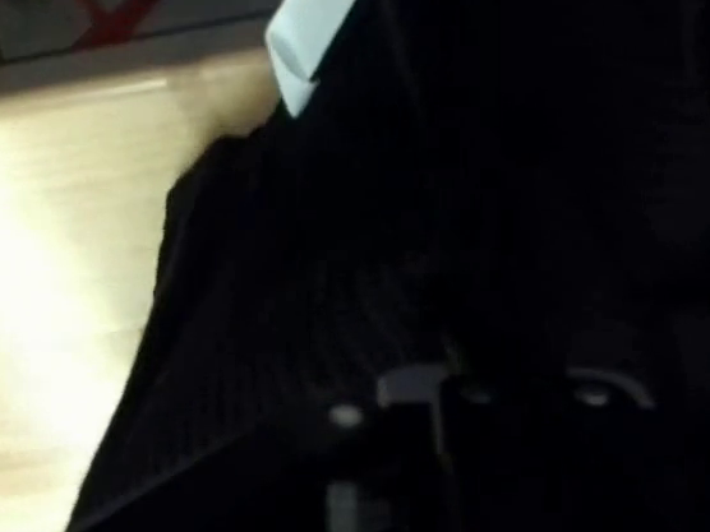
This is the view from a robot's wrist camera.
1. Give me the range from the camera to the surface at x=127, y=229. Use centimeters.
Close to 34.8 cm.
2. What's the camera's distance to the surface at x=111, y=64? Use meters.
Approximately 0.326 m.
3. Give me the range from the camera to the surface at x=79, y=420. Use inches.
That's 15.6 in.
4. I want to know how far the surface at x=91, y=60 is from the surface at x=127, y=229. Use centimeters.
I'd say 6.3 cm.
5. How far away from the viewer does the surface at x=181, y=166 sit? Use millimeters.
The camera is 335 mm from the surface at x=181, y=166.
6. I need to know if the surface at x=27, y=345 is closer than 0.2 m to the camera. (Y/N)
N
